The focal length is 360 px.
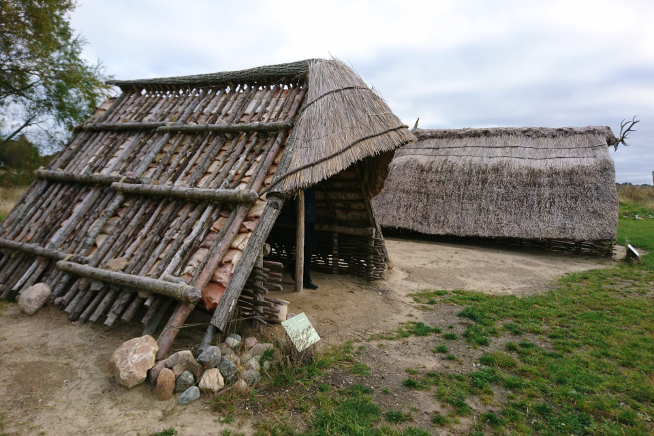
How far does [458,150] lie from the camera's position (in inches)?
477

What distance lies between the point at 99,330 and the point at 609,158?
41.1 feet

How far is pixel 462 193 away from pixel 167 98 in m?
8.61

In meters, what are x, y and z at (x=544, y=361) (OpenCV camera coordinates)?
(2.26, 1.49, 3.78)

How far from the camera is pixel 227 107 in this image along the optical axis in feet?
17.9

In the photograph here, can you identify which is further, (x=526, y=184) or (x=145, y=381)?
(x=526, y=184)

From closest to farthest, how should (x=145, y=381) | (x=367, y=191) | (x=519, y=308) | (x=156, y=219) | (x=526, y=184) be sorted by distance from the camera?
(x=145, y=381), (x=156, y=219), (x=519, y=308), (x=367, y=191), (x=526, y=184)

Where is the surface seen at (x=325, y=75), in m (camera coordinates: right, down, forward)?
(-0.01, -2.00, 5.11)

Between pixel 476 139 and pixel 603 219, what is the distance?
429cm

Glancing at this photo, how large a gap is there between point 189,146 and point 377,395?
406 centimetres

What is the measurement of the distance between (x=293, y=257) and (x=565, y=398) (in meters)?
5.33

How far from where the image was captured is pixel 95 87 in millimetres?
13328

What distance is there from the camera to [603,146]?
10.5m

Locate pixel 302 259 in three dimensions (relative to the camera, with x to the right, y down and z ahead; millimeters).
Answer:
(-374, 638, 5625)

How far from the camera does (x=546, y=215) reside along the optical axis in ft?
32.9

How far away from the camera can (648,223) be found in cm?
1447

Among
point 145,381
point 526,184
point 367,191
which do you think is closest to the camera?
point 145,381

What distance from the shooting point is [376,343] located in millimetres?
4250

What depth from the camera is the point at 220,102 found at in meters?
5.61

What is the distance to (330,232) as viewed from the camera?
23.5ft

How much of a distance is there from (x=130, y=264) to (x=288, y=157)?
2176mm

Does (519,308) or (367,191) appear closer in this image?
(519,308)

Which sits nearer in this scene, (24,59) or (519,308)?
(519,308)
